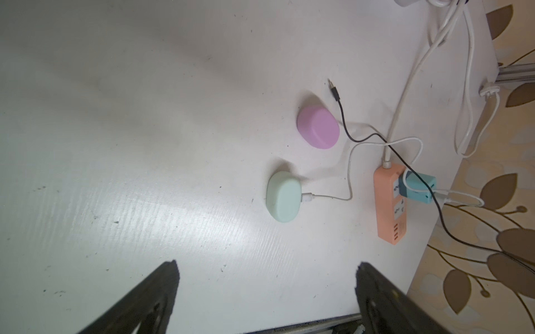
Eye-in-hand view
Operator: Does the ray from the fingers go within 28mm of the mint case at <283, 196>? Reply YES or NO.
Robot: NO
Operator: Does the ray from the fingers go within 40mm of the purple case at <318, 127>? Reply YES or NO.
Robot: NO
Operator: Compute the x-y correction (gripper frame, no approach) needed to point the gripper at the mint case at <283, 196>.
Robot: Move the gripper 2.1cm right and 4.6cm down.
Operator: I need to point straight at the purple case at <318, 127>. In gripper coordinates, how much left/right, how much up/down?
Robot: It's 6.2cm right and 2.7cm up.
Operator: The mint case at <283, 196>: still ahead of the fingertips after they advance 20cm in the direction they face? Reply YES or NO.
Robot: NO
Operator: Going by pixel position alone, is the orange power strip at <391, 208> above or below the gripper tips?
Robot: In the image, the orange power strip at <391, 208> is above the gripper tips.
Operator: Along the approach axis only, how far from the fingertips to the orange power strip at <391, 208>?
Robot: 21.0cm forward.
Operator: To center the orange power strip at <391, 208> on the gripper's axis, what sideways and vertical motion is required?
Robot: It's 22.9cm right and 13.0cm down.
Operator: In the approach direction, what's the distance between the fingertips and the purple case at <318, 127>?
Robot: Approx. 15.4cm.
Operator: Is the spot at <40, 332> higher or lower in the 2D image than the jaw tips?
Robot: In the 2D image, the spot at <40, 332> appears lower than the jaw tips.
